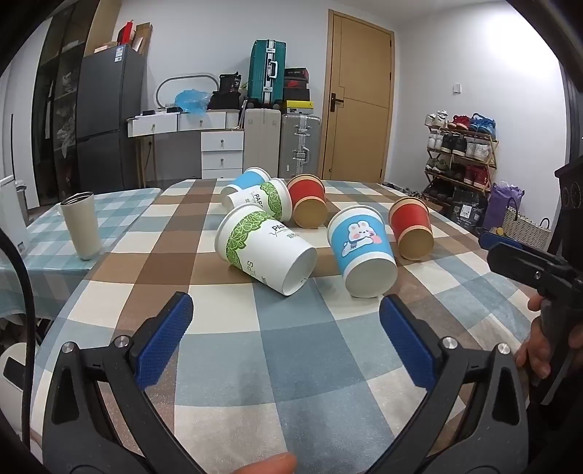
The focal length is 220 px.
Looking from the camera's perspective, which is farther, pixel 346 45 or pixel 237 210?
pixel 346 45

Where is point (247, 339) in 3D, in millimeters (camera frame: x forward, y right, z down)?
(174, -33, 91)

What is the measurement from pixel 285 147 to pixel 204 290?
1849 mm

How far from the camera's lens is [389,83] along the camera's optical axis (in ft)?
8.30

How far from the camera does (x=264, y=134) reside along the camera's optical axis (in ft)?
5.93

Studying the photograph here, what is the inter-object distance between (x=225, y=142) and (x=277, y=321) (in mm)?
1867

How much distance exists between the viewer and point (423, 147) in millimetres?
2330

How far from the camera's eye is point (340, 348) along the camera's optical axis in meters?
0.17

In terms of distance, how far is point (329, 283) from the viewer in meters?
0.25

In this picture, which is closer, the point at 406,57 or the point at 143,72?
the point at 143,72

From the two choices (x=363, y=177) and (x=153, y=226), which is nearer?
(x=153, y=226)

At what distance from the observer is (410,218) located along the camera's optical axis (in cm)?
31.0

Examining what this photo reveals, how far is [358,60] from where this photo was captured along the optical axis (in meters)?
2.31

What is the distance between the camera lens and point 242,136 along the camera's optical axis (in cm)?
178.0

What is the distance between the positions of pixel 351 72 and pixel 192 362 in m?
3.32

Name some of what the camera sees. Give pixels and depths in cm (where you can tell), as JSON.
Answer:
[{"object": "steel tumbler", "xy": [82, 225]}, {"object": "checked tablecloth", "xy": [276, 350], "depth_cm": 16.7}, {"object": "blue rabbit cup", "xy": [360, 252], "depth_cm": 21.7}, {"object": "shoe rack", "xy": [462, 152], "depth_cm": 152.0}, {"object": "red cup", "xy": [412, 228], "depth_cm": 29.2}]

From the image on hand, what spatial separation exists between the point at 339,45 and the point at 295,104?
1462mm

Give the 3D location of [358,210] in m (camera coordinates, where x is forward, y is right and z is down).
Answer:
(0.266, 0.088, -0.027)
